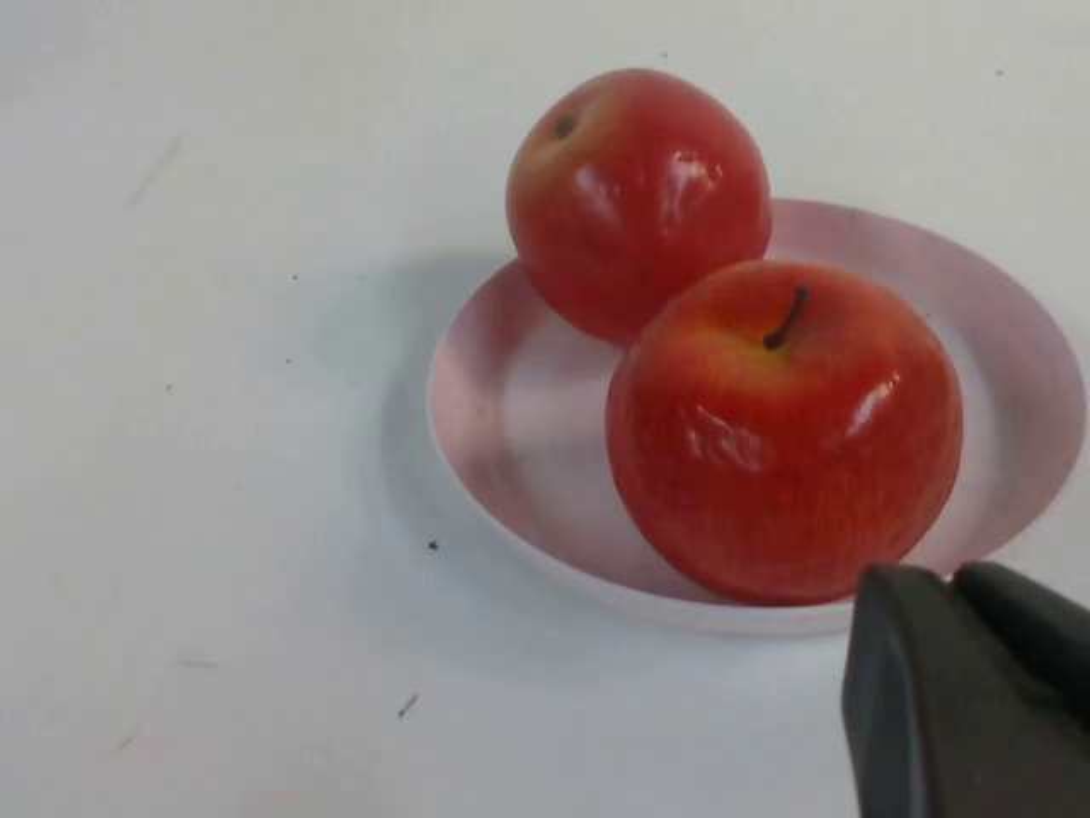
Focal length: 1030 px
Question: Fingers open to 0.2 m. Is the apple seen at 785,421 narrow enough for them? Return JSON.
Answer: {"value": true}

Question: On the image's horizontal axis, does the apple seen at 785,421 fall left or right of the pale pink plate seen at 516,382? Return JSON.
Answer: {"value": "right"}

